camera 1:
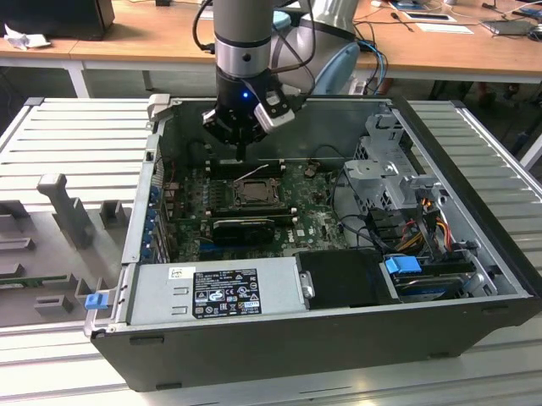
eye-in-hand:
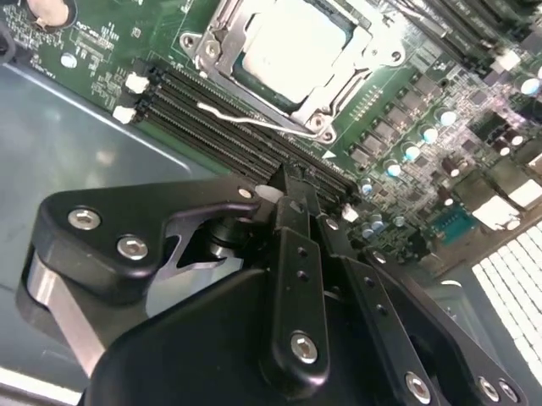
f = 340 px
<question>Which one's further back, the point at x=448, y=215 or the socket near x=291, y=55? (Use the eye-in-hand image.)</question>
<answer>point at x=448, y=215</answer>
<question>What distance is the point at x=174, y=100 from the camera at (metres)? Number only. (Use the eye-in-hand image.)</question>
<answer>0.192</answer>
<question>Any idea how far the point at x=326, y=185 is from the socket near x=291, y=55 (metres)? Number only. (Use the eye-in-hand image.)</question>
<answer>0.085</answer>
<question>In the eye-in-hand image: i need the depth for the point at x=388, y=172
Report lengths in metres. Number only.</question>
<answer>0.206</answer>
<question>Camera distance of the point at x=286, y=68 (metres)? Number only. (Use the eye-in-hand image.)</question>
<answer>0.174</answer>
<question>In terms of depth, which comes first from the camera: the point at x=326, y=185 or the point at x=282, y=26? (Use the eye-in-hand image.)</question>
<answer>point at x=282, y=26</answer>
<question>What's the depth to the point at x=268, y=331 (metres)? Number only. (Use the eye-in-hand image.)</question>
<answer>0.065</answer>
